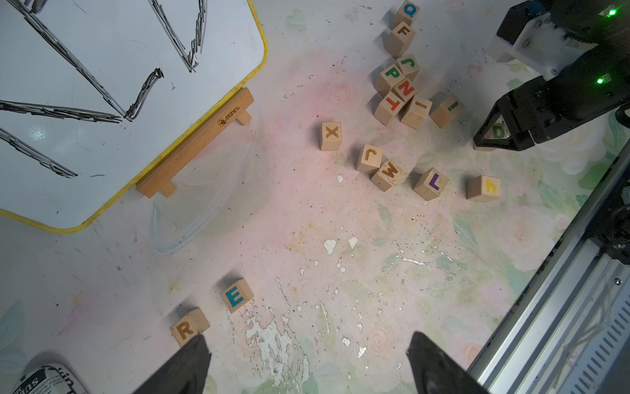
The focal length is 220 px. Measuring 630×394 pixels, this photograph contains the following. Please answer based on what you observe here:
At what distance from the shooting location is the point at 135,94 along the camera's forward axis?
24.2 cm

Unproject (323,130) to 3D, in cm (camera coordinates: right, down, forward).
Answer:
(2.2, -11.1, 32.5)

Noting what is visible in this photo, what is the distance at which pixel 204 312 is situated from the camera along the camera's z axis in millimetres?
310

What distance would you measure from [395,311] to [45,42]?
45.7cm

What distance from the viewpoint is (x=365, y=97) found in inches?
14.45

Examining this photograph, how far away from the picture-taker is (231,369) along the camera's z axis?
299 mm

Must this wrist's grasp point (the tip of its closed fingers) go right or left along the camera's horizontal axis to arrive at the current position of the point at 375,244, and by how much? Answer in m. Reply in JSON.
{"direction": "right", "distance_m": 0.100}

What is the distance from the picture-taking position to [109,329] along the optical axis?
30.4 cm

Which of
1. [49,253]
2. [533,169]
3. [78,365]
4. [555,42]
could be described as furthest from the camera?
[533,169]

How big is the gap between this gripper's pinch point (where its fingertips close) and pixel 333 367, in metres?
0.257

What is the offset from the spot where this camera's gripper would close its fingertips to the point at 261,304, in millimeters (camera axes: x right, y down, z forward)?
(-66, 73, 218)

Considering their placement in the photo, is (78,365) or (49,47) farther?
(78,365)

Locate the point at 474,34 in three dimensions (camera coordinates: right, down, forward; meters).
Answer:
(0.298, -0.294, 0.394)

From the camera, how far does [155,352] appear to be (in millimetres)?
300

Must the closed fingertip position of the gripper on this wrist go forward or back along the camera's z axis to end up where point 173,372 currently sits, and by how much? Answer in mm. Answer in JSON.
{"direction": "back", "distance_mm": 23}

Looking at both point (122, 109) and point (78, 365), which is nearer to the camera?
point (122, 109)

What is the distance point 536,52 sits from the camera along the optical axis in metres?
0.249

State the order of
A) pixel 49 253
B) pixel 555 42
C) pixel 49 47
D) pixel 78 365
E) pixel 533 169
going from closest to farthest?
pixel 49 47 → pixel 555 42 → pixel 78 365 → pixel 49 253 → pixel 533 169

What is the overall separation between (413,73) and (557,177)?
0.280 metres

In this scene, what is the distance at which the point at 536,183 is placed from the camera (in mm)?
353

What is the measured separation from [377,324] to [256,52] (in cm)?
38.8

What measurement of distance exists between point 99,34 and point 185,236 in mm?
224

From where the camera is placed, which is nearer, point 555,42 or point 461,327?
point 555,42

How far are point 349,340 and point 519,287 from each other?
263 millimetres

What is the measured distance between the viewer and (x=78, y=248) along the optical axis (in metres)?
0.319

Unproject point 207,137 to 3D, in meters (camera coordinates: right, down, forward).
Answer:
(-0.135, -0.093, 0.297)

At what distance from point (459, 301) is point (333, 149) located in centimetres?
27.9
